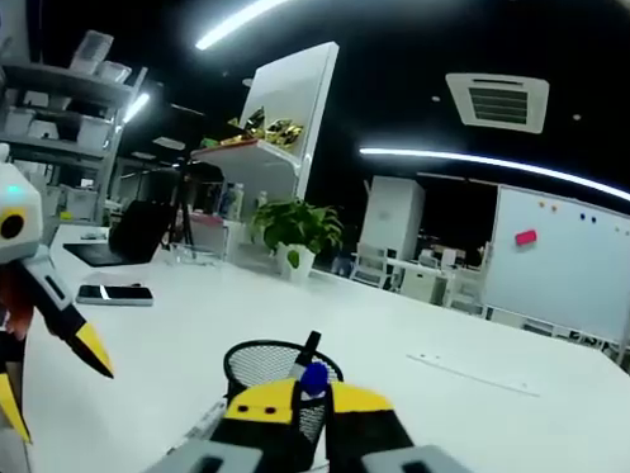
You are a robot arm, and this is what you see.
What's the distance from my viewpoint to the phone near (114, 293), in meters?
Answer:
The phone near (114, 293) sits about 0.410m away.
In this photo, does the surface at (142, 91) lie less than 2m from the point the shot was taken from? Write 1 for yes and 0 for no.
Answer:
0
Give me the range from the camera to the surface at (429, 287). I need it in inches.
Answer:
Roughly 113.3in.
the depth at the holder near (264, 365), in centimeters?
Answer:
About 20.9cm.
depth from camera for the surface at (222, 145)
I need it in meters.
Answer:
Depth: 1.266m.
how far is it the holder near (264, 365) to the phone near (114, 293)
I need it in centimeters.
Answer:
It comes to 40.5cm.
